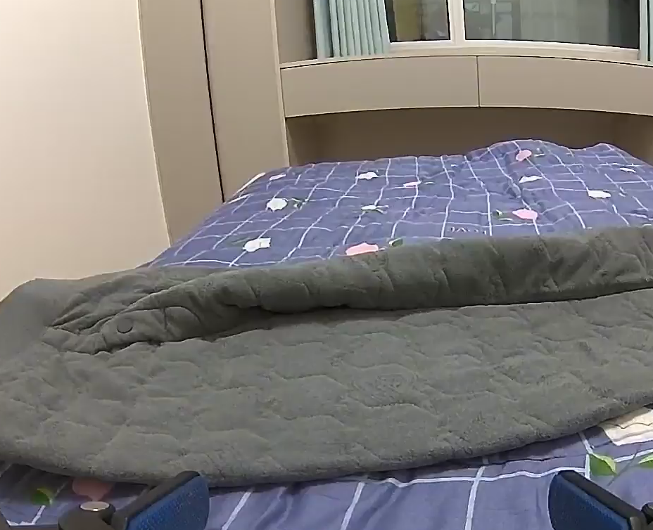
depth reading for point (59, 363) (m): 0.409
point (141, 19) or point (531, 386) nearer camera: point (531, 386)
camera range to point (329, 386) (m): 0.353
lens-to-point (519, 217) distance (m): 0.771
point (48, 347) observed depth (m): 0.430
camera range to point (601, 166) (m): 1.046
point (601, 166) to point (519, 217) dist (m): 0.443
